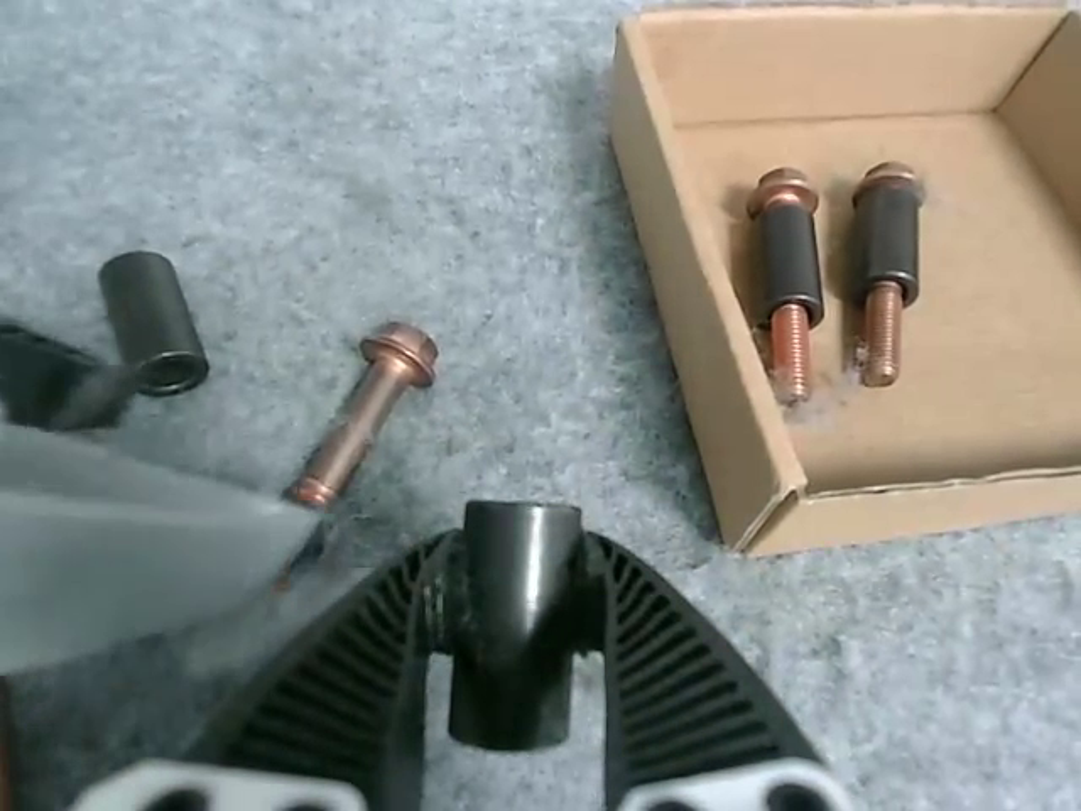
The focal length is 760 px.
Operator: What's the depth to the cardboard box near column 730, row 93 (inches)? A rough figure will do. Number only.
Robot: 10
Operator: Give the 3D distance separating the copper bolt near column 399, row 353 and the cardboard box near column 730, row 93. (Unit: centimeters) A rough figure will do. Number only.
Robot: 14
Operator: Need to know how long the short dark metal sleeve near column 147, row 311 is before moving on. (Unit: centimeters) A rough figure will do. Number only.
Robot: 4
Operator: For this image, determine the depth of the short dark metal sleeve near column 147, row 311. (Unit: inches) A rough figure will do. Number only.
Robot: 7
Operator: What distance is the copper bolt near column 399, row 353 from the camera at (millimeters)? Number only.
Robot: 187
